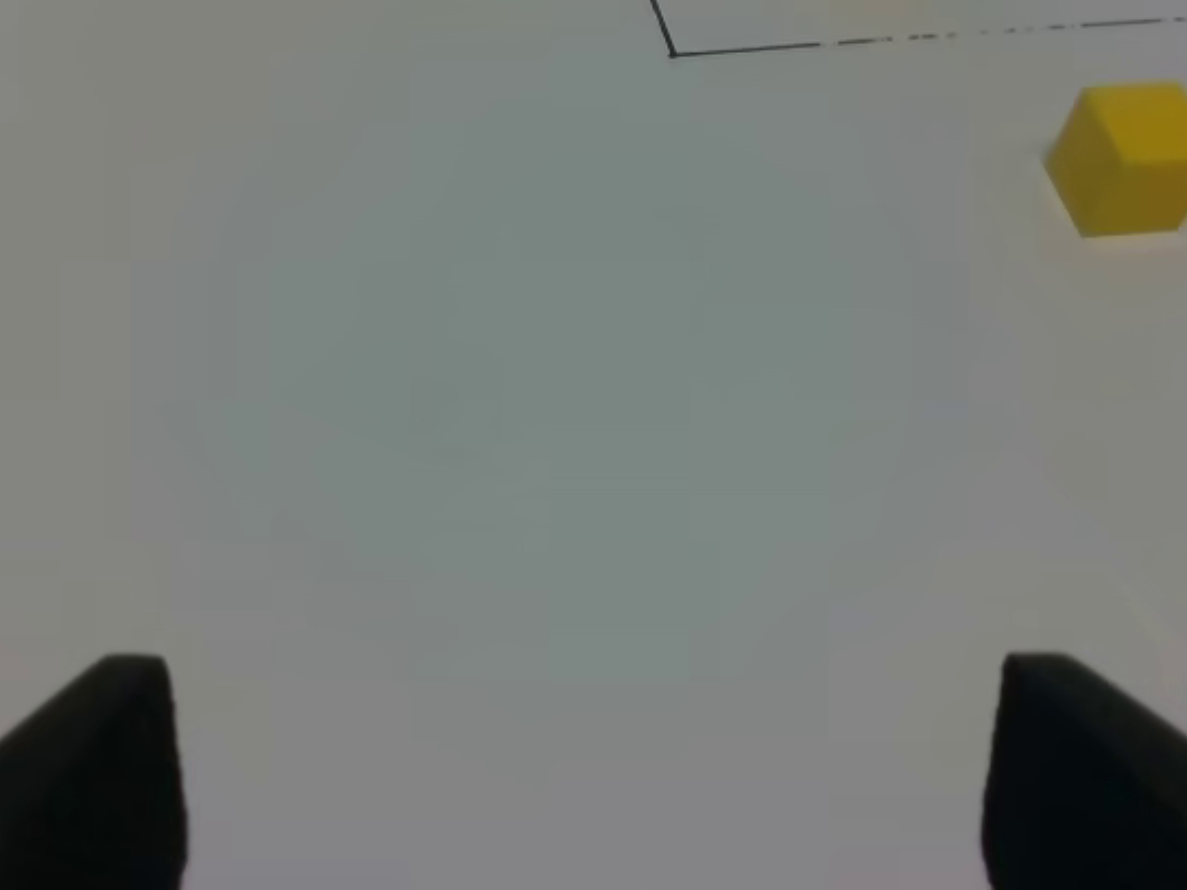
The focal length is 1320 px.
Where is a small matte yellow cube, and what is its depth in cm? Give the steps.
Pixel: (1133, 158)
Edge pixels: (1131, 85), (1139, 233)
Size in the image = sqrt((1139 - 1131)**2 + (233 - 85)**2) = 148 px
Actual size ~ 5.2 cm
Depth = focal length * actual size / size in the image = 1320 * 5.2 / 148 = 46.4 cm
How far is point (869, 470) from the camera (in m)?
0.405
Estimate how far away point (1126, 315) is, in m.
0.449
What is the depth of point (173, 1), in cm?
51.8
